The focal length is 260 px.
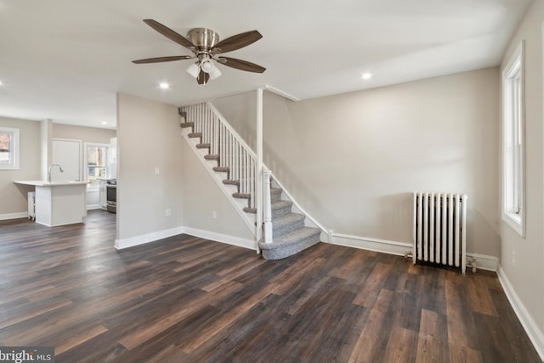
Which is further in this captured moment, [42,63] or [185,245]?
[185,245]

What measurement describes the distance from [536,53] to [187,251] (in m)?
4.27

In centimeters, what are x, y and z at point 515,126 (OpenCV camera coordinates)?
(252, -57, 262)

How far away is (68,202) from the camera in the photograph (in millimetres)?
5785

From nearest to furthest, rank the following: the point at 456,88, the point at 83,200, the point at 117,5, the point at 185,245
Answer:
the point at 117,5 < the point at 456,88 < the point at 185,245 < the point at 83,200

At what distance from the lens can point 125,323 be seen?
208cm

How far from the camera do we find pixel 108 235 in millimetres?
4843

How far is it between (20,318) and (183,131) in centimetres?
351

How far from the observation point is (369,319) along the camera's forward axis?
2.12 meters

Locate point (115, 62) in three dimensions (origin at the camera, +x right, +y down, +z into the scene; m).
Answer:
(-1.75, -1.33, 2.87)

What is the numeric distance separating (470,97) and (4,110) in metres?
8.31

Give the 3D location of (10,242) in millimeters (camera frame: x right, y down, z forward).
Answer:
(-4332, 1005, 4284)

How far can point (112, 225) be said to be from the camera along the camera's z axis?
5678mm

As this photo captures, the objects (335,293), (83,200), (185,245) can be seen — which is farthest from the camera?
(83,200)

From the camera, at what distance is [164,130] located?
183 inches

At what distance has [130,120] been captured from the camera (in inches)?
162

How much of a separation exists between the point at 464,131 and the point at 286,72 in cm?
234

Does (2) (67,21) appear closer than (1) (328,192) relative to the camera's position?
Yes

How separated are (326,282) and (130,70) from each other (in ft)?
11.0

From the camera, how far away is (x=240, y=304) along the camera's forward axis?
7.75 feet

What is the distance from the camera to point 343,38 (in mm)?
2324

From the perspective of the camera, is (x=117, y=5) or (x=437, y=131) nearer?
(x=117, y=5)

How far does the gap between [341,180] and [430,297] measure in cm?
201
